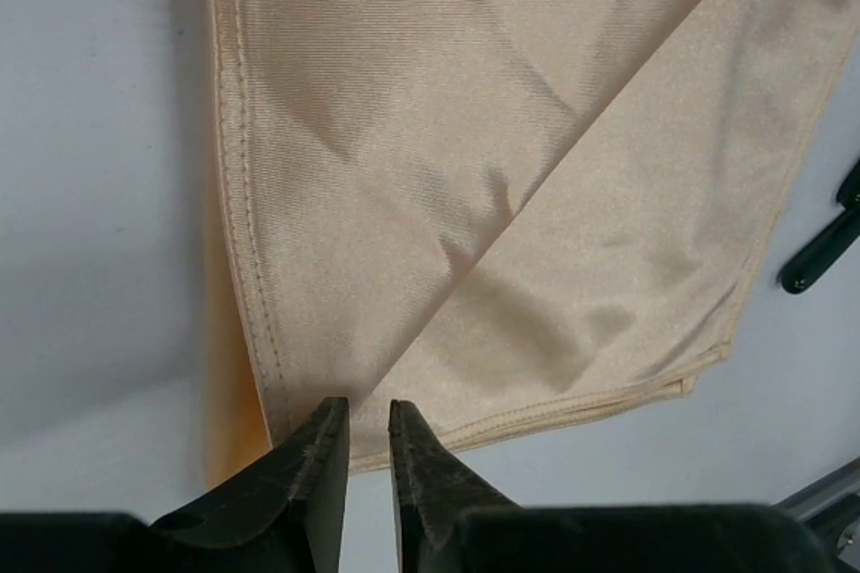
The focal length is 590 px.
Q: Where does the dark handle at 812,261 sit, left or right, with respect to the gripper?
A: right
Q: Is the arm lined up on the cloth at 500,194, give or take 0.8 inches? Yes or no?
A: no
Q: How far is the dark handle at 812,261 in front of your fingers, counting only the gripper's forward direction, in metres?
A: 0.127
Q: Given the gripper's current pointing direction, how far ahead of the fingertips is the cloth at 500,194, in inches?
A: 2.5
